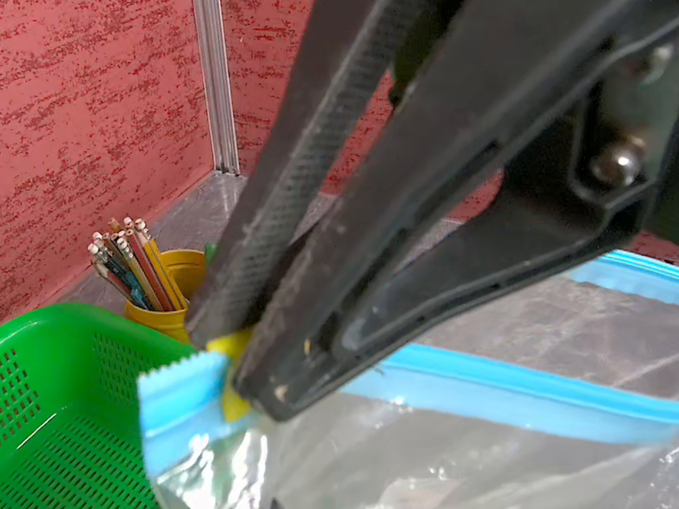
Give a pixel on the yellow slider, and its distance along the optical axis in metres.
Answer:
(233, 344), 0.079 metres

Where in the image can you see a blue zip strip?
(523, 392)

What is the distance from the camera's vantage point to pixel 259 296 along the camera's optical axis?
8.1 centimetres

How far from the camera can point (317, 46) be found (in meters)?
0.078

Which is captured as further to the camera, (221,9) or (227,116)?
(227,116)

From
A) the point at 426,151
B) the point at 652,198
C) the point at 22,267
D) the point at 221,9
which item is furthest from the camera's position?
the point at 221,9

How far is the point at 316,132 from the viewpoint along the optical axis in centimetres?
7.6

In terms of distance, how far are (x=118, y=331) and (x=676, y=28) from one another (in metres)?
0.456

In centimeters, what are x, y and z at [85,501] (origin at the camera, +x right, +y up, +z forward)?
(-21.3, -19.3, 41.8)

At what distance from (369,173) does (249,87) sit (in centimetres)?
86.6

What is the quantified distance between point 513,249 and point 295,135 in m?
0.047

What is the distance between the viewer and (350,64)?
0.075 metres

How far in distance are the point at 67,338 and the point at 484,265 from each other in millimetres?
471

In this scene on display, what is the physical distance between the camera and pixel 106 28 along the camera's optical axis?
2.117 feet

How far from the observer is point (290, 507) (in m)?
0.211

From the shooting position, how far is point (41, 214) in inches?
24.03

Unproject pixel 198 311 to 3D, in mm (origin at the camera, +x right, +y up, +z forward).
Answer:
(-22, -8, 78)

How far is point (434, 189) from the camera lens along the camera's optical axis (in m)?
0.069

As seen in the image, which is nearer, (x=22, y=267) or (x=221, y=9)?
(x=22, y=267)
